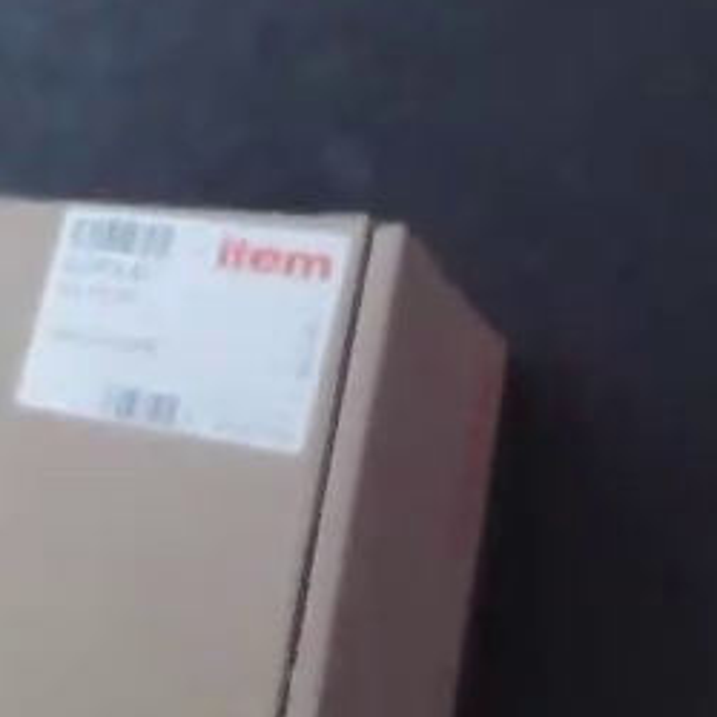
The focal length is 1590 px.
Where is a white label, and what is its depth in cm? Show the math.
Location: (179, 322)
Opposite edges: (165, 431), (202, 220)
Size in pixels = sqrt((202 - 165)^2 + (431 - 220)^2) = 214 px
True size: about 4.5 cm
Depth = focal length * true size / size in pixels = 1590 * 4.5 / 214 = 33.4 cm
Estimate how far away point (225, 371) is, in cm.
31.1
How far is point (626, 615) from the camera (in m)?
0.363
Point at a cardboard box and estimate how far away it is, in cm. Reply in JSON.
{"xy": [199, 434], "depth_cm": 30.7}
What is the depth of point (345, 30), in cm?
44.7
